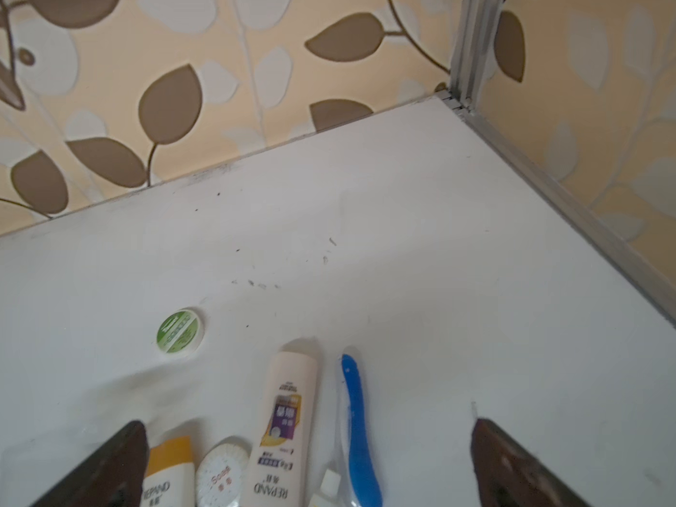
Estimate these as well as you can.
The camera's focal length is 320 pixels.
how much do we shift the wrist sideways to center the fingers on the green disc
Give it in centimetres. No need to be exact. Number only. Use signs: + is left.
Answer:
13
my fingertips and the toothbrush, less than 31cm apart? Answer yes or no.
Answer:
yes
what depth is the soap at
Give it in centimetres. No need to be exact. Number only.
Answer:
25
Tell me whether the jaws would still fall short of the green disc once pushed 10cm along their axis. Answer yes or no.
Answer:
yes
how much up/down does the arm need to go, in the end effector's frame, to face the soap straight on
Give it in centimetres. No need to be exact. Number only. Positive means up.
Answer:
-17
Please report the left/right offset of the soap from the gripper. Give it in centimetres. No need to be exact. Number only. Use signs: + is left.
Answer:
6
